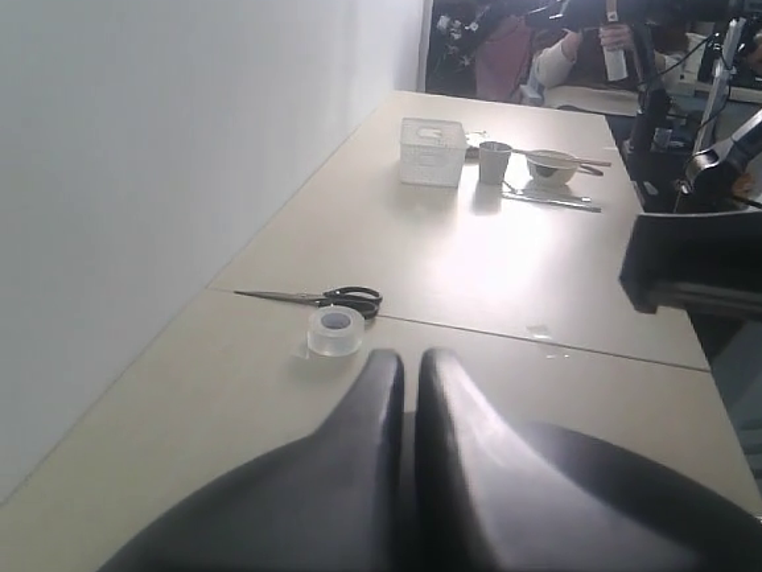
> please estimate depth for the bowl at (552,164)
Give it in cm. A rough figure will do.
around 131 cm
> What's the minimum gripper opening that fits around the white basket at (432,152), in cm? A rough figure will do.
around 12 cm
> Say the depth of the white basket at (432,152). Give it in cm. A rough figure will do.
around 125 cm
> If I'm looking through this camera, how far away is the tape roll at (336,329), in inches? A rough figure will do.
around 31 in
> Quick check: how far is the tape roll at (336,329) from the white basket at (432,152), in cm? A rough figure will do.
around 56 cm
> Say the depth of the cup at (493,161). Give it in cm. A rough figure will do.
around 129 cm
